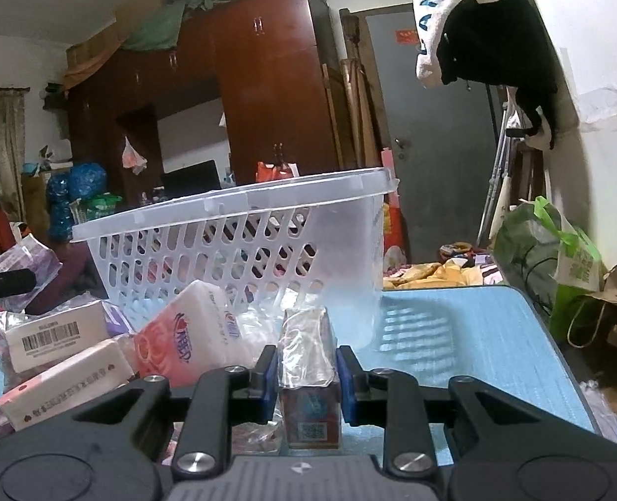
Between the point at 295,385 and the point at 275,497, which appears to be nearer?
the point at 275,497

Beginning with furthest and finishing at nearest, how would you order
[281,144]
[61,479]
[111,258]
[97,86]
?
[97,86] > [281,144] > [111,258] > [61,479]

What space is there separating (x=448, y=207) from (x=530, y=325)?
8.019 ft

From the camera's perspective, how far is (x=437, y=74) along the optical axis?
1018 millimetres

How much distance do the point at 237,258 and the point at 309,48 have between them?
2418mm

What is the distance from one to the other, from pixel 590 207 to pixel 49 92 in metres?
4.636

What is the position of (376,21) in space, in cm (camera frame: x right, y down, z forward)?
(50.5, -172.0, 234.5)

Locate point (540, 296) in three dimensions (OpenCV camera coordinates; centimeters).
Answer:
(61.0, 11.4, 82.5)

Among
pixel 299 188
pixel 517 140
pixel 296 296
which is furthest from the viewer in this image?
pixel 517 140

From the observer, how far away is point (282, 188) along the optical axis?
0.228m

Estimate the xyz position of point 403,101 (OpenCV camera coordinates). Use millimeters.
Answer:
(681, -1074, 2446)

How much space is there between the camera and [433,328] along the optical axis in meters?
0.286

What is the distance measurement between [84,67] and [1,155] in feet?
4.069

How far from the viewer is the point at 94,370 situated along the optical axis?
0.150 m

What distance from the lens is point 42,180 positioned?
114.21 inches

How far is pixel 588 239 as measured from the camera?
0.859m

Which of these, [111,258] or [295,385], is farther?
[111,258]

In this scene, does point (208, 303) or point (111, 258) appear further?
point (111, 258)

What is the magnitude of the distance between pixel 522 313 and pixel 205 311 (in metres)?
0.258

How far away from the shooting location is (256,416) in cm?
9.2

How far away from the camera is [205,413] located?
2.84 inches

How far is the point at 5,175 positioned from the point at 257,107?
270.6 centimetres

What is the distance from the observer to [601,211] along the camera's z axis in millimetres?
778
